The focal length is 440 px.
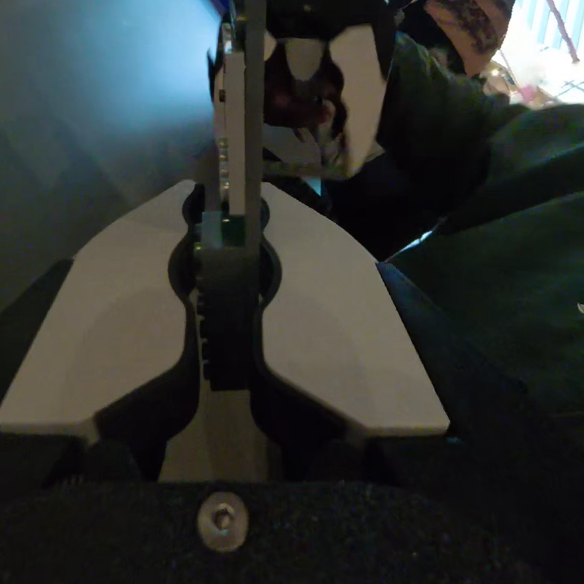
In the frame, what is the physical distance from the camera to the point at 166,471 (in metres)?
0.188

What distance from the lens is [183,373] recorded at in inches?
2.85

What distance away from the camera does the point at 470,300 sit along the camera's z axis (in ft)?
0.976

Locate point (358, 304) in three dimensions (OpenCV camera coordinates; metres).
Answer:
(0.012, 0.001, 0.088)

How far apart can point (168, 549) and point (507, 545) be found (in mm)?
39

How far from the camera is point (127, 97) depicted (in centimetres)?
26.5

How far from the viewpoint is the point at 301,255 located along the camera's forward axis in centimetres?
9.7

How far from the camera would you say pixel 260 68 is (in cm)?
8.0

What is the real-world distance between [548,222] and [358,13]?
0.183m

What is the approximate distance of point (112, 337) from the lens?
75 mm

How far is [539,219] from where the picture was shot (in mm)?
314

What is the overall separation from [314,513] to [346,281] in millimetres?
47

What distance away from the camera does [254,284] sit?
0.323 ft

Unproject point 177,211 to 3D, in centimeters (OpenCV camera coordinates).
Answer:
(-2.9, -2.0, 10.4)

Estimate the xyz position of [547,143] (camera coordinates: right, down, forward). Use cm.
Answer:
(21.7, -13.3, 39.9)

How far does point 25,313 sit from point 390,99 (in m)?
0.389
